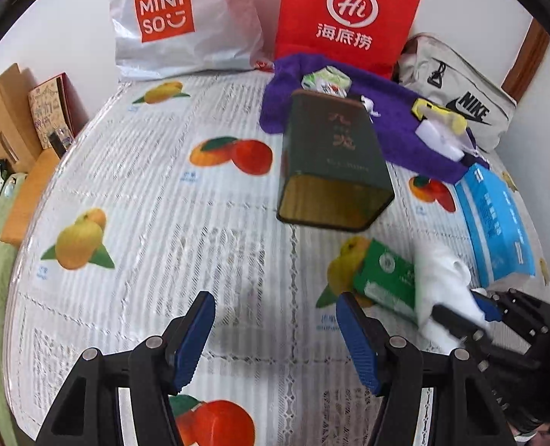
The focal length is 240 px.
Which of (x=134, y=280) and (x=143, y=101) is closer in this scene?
(x=134, y=280)

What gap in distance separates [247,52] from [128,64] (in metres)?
0.202

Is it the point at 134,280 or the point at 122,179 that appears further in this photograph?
the point at 122,179

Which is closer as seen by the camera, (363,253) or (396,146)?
(363,253)

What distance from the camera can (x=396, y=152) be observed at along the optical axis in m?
0.245

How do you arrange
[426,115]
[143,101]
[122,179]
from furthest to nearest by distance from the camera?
[426,115] > [143,101] > [122,179]

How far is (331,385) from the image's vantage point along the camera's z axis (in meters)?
0.130

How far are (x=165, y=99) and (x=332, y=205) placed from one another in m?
0.272

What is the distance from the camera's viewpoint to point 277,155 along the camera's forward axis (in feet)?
0.763

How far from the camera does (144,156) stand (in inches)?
8.36

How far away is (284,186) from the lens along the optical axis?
15.7 centimetres

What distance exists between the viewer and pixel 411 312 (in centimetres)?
15.7

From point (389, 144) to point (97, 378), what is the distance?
306 mm

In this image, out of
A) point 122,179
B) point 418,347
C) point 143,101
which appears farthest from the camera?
point 143,101

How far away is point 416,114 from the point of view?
1.077 ft

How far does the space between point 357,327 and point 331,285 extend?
0.283ft

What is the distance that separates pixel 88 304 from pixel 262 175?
0.627 feet

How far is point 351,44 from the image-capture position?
305 mm

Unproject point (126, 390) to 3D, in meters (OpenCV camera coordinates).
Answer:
(-0.104, 0.114, 0.106)

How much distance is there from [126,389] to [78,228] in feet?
0.481

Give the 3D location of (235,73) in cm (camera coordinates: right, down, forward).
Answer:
(-6.5, -24.7, 32.6)

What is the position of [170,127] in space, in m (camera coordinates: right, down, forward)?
(-0.122, -0.113, 0.239)

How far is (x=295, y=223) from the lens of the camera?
0.194 m
